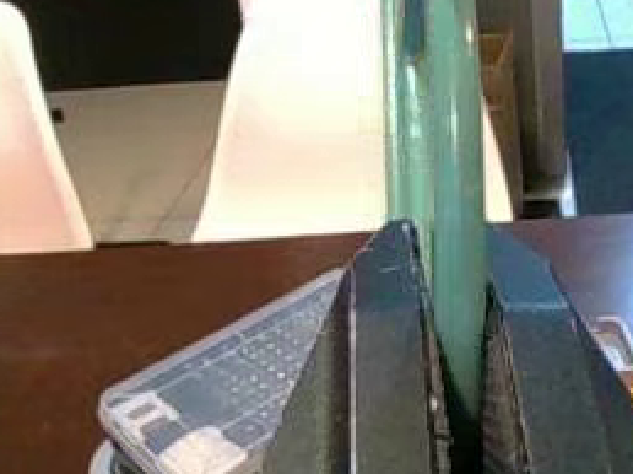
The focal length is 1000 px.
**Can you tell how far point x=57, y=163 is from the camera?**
101.9 centimetres.

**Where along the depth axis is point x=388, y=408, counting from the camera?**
7.7 centimetres.

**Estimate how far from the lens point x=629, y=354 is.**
52.0 centimetres.

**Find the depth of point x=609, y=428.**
7.5 centimetres.

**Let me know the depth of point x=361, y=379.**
7.9 centimetres.

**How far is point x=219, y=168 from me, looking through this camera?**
118.8 centimetres.

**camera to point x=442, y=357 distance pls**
8.4 centimetres.

